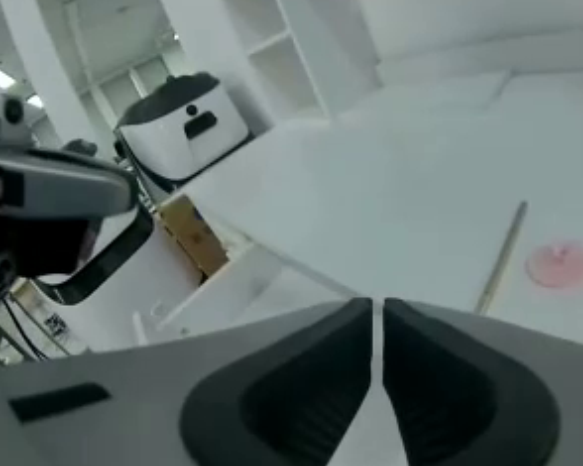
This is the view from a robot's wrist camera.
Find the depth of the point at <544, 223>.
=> About 22.0 centimetres.
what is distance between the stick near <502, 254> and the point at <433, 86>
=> About 53.1 centimetres.
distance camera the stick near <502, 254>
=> About 22.8 centimetres.
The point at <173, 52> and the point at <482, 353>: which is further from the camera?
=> The point at <173, 52>.
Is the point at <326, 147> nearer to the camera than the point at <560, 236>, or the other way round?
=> The point at <560, 236>.
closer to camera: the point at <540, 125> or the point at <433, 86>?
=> The point at <540, 125>.
